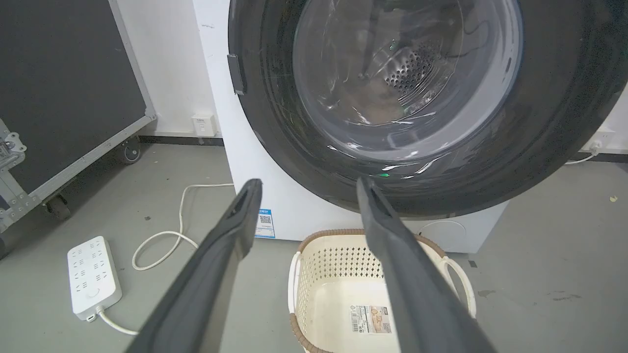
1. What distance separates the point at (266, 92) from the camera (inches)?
Approximately 15.8 in.
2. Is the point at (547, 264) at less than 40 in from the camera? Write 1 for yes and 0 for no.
1
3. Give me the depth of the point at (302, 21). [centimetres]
Approximately 37.0 cm.
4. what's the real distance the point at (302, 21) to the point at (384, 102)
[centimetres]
Approximately 20.3 cm.
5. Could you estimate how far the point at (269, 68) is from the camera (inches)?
Approximately 15.2 in.
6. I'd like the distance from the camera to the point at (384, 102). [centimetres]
Approximately 45.3 cm.
